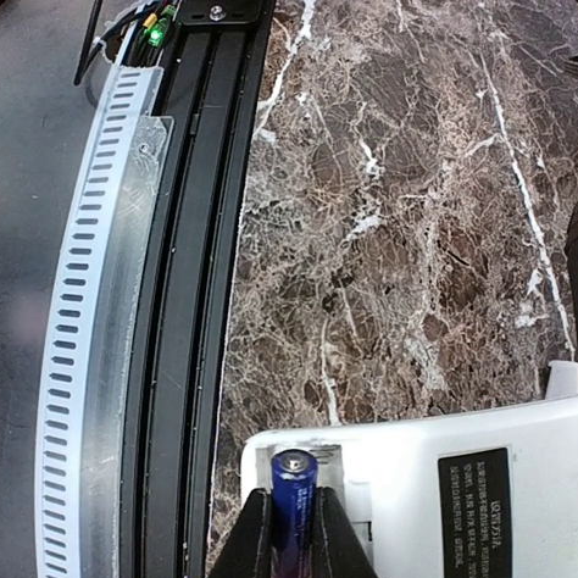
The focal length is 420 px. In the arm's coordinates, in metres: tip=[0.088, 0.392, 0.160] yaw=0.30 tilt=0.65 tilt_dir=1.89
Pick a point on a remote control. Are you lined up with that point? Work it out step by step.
Remote control: pixel (401, 482)
Where the gripper would land if lowered straight down: (293, 505)
Gap right in the picture: about 0.025 m
Gap up in the picture: about 0.007 m
Picture right, in the arm's axes = (cos(yaw), sin(yaw)) = (cos(0.30), sin(0.30)) = (0.955, 0.296)
Picture up, in the arm's axes = (-sin(yaw), cos(yaw)) = (-0.296, 0.955)
Move = gap right * picture right + gap up * picture up = 0.025 * (0.955, 0.296) + 0.007 * (-0.296, 0.955) = (0.022, 0.014) m
New position = tip + move = (0.088, 0.392) + (0.022, 0.014) = (0.110, 0.406) m
Distance to move = sqrt(0.022^2 + 0.014^2) = 0.026 m
Lined up (within 0.02 m)? 0.026 >= 0.02, so no
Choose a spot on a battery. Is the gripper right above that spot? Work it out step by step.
Battery: pixel (293, 489)
Where the gripper would land if lowered straight down: (293, 505)
Gap right in the picture: about 0.000 m
Gap up in the picture: about 0.008 m
Picture right, in the arm's axes = (cos(yaw), sin(yaw)) = (cos(0.30), sin(0.30)) = (0.955, 0.296)
Picture up, in the arm's axes = (-sin(yaw), cos(yaw)) = (-0.296, 0.955)
Move = gap right * picture right + gap up * picture up = 0.000 * (0.955, 0.296) + 0.008 * (-0.296, 0.955) = (-0.002, 0.008) m
New position = tip + move = (0.088, 0.392) + (-0.002, 0.008) = (0.086, 0.400) m
Distance to move = sqrt((-0.002)^2 + 0.008^2) = 0.008 m
Lined up (within 0.02 m)? 0.008 < 0.02, so yes
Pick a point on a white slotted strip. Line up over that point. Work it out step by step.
White slotted strip: pixel (79, 283)
Where the gripper would land if lowered straight down: (293, 505)
Gap right in the picture: about -0.147 m
Gap up in the picture: about 0.092 m
Picture right, in the arm's axes = (cos(yaw), sin(yaw)) = (cos(0.30), sin(0.30)) = (0.955, 0.296)
Picture up, in the arm's axes = (-sin(yaw), cos(yaw)) = (-0.296, 0.955)
Move = gap right * picture right + gap up * picture up = -0.147 * (0.955, 0.296) + 0.092 * (-0.296, 0.955) = (-0.168, 0.044) m
New position = tip + move = (0.088, 0.392) + (-0.168, 0.044) = (-0.080, 0.436) m
Distance to move = sqrt((-0.168)^2 + 0.044^2) = 0.174 m
Lined up to begin with (within 0.02 m)? 0.174 >= 0.02, so no
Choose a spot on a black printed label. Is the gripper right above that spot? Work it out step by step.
Black printed label: pixel (474, 503)
Where the gripper would land if lowered straight down: (293, 505)
Gap right in the picture: about 0.042 m
Gap up in the picture: about 0.001 m
Picture right, in the arm's axes = (cos(yaw), sin(yaw)) = (cos(0.30), sin(0.30)) = (0.955, 0.296)
Picture up, in the arm's axes = (-sin(yaw), cos(yaw)) = (-0.296, 0.955)
Move = gap right * picture right + gap up * picture up = 0.042 * (0.955, 0.296) + 0.001 * (-0.296, 0.955) = (0.040, 0.013) m
New position = tip + move = (0.088, 0.392) + (0.040, 0.013) = (0.128, 0.405) m
Distance to move = sqrt(0.040^2 + 0.013^2) = 0.042 m
Lined up (within 0.02 m)? 0.042 >= 0.02, so no
